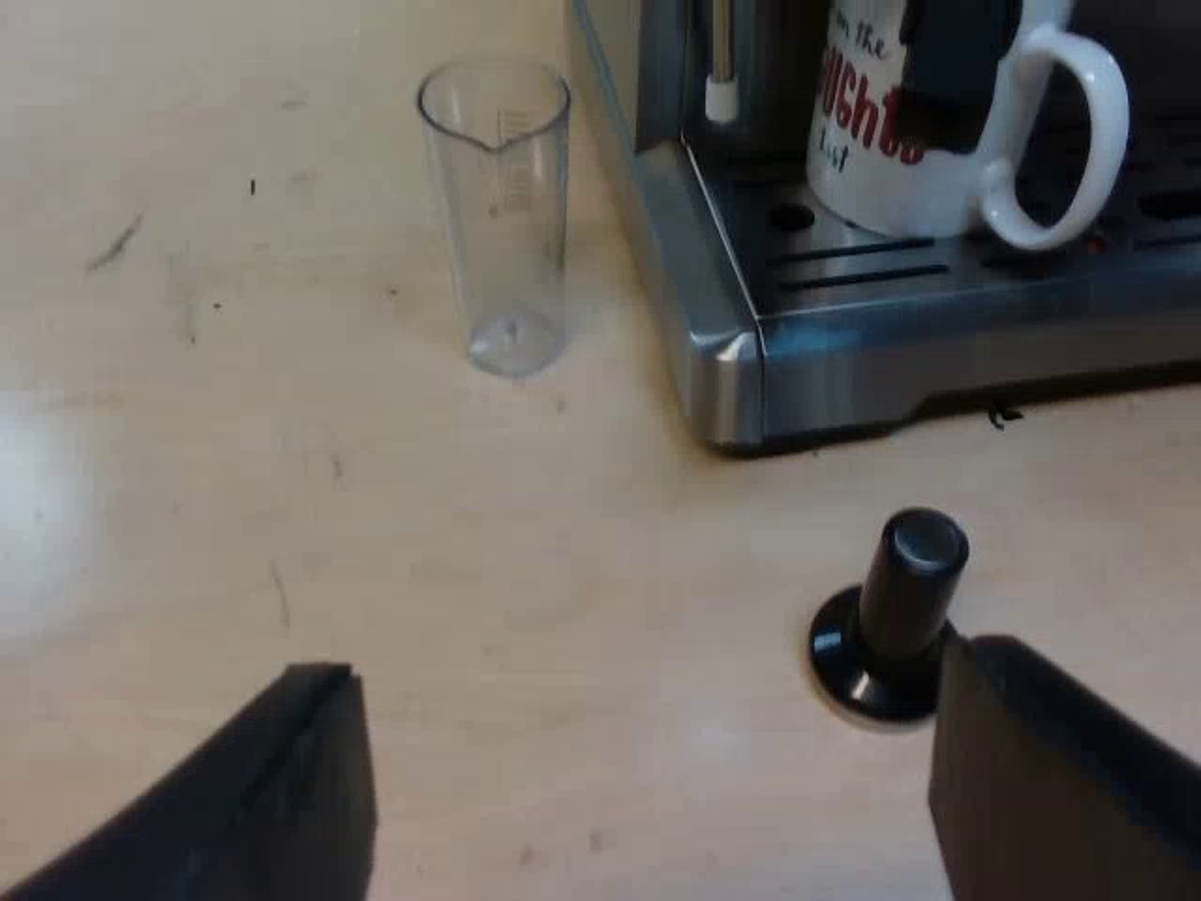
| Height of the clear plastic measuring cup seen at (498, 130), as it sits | 4.4in |
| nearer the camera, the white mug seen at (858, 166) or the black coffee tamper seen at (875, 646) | The black coffee tamper |
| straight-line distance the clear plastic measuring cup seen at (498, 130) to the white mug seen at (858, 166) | 5.2in |
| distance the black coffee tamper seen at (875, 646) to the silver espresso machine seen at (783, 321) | 4.7in |
